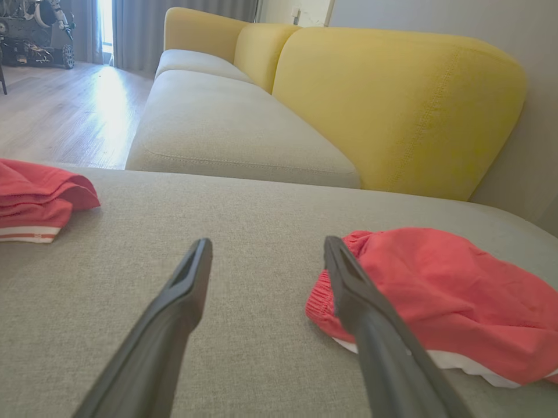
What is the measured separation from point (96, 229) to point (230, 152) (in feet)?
1.280

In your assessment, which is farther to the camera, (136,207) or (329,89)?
(329,89)

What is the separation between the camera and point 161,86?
1029mm

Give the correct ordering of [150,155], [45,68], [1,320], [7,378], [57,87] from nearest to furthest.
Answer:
[7,378], [1,320], [150,155], [57,87], [45,68]

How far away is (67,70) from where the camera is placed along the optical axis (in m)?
2.487

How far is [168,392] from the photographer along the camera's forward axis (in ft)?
0.198

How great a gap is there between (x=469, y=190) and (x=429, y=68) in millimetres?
361

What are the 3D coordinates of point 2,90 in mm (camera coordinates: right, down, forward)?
(-1729, -746, 1648)

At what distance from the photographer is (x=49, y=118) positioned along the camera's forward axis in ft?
4.749

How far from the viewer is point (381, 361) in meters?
0.061

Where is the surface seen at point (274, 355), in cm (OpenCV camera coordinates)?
(-0.3, 10.4, 19.7)

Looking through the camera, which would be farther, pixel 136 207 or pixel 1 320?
pixel 136 207

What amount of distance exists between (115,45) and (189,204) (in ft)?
11.818

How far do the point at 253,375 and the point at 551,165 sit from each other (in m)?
0.838

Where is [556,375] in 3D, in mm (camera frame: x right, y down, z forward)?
(227, 136, 222)

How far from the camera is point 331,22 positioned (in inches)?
67.01

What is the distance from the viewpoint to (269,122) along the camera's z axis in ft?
2.741

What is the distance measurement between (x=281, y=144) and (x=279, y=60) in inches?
40.82

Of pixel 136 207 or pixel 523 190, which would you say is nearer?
pixel 136 207

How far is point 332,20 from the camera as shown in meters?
1.690

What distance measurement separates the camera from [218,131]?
666mm

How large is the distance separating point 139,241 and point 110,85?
2637 millimetres

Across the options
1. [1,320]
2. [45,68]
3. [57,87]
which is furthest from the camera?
[45,68]
